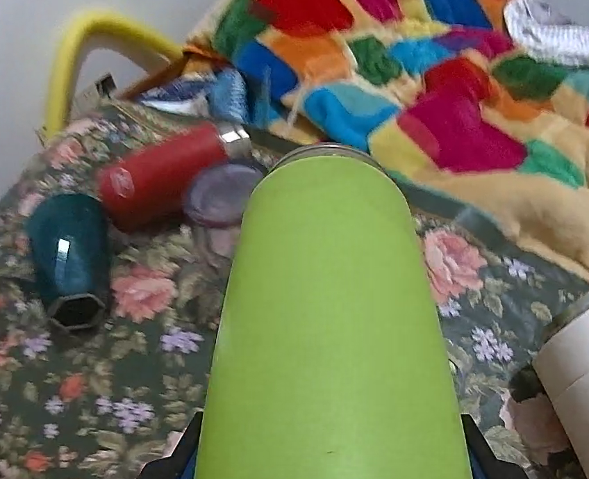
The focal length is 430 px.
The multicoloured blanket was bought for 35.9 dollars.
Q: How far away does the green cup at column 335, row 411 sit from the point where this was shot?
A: 7.0 cm
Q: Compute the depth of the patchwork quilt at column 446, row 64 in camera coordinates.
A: 61.1 cm
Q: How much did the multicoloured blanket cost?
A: The multicoloured blanket cost 35.9 dollars.
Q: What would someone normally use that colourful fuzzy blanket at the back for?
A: Keeping warm
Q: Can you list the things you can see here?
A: Green cylinder, red cylinder, dark teal container, clear container, white cylinder, floral fabric, multicoloured blanket, yellow tube
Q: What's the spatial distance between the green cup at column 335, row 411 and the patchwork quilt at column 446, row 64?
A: 66.5 cm
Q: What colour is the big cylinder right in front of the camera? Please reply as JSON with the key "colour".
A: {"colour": "green"}
